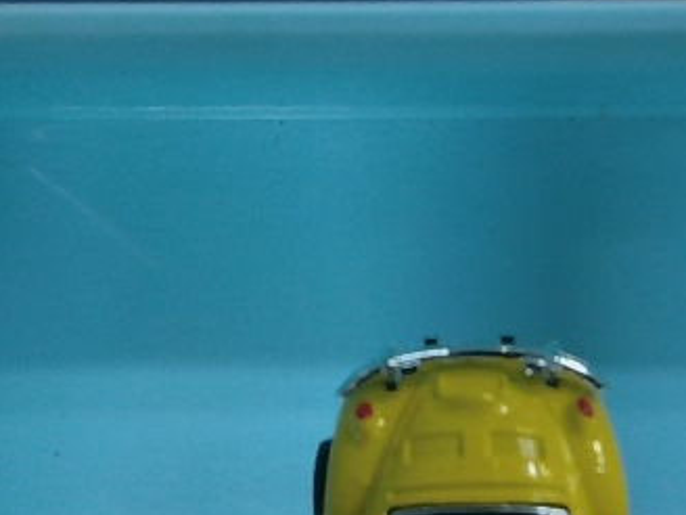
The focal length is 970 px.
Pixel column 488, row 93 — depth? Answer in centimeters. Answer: 19.4 cm
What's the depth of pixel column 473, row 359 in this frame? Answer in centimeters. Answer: 14.3 cm
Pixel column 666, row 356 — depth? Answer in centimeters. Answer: 22.0 cm
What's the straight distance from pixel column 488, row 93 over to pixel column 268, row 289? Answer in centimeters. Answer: 7.0 cm
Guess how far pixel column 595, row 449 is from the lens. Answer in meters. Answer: 0.136 m
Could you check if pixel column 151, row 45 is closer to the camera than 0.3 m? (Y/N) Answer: Y
